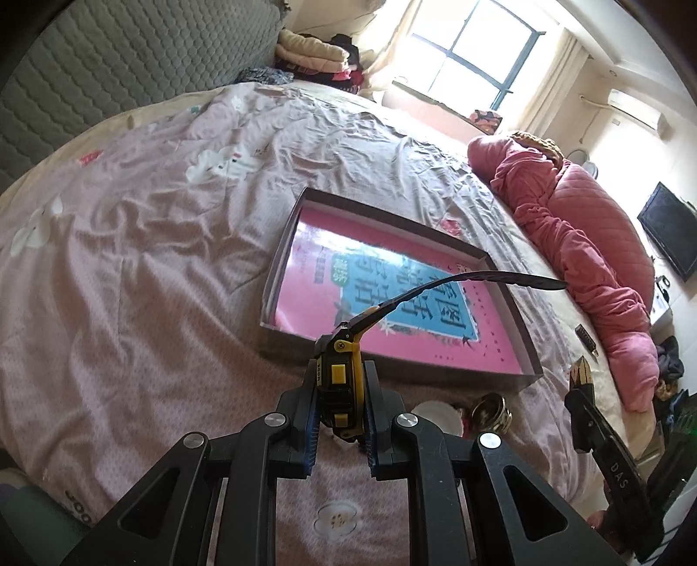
- camera range to the bed at (131, 261): 19.3 cm
- the yellow-and-black watch at (339, 383) distance from lens: 8.7 cm
- real distance the yellow-and-black watch at (339, 383) to the shallow box at (483, 319): 28.7 cm
- distance camera to the shallow box at (483, 319): 31.2 cm
- measured depth of the surface at (530, 428): 22.6 cm
- the surface at (386, 112) depth (from camera): 116.7 cm
- the surface at (441, 250) depth from viewpoint: 38.4 cm
- the surface at (434, 86) depth from viewpoint: 242.9 cm
